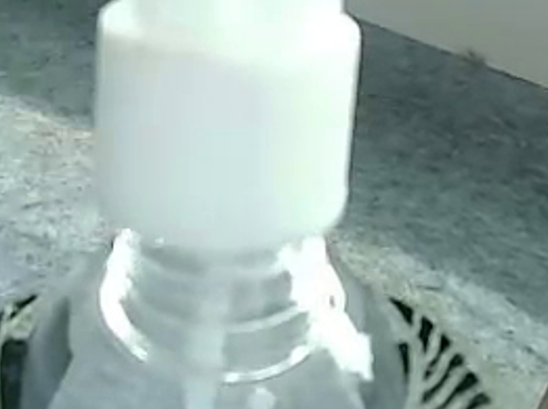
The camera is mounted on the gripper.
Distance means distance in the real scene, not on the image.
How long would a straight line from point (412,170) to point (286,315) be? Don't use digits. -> twelve inches
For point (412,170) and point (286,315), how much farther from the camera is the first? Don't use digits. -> twelve inches
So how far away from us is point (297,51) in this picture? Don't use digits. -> three inches
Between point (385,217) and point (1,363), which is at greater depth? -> point (385,217)
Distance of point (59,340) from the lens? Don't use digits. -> four inches
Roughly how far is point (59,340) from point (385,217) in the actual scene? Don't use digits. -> ten inches
